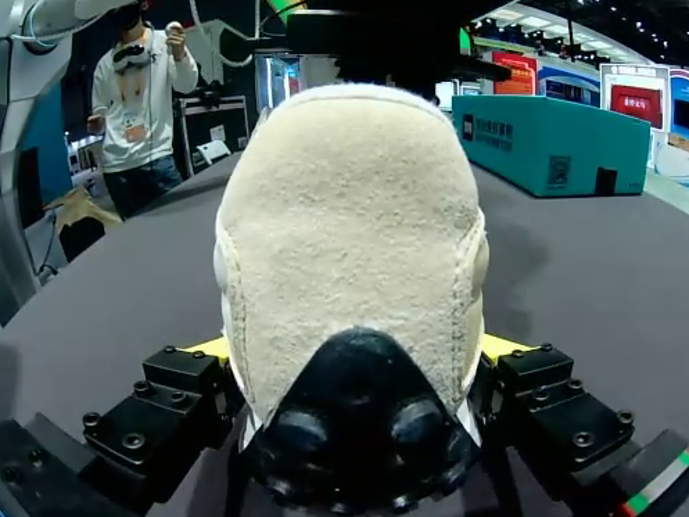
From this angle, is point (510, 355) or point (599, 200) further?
point (599, 200)

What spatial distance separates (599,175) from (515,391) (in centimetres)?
45.2

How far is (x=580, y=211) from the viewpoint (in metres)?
0.28

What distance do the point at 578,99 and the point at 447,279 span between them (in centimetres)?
749.8

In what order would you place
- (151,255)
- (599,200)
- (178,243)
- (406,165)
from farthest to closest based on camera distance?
1. (599,200)
2. (178,243)
3. (151,255)
4. (406,165)

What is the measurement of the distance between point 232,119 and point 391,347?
2642mm

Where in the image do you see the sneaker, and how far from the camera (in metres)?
[352,244], 0.066 metres

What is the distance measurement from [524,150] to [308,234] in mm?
411

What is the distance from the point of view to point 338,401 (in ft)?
0.19

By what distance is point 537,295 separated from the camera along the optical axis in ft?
0.56

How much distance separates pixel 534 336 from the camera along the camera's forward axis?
0.460 ft

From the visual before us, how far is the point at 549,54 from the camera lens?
4.10m

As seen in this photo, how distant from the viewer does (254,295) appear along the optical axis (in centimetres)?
6.8

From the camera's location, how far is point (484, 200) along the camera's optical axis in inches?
13.34

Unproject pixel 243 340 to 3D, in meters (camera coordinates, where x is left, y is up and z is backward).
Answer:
(0.025, -0.021, -0.069)

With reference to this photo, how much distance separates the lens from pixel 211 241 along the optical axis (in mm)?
286

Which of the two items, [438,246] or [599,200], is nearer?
[438,246]

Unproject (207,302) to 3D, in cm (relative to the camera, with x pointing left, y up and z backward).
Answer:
(9.9, -3.4, -19.6)
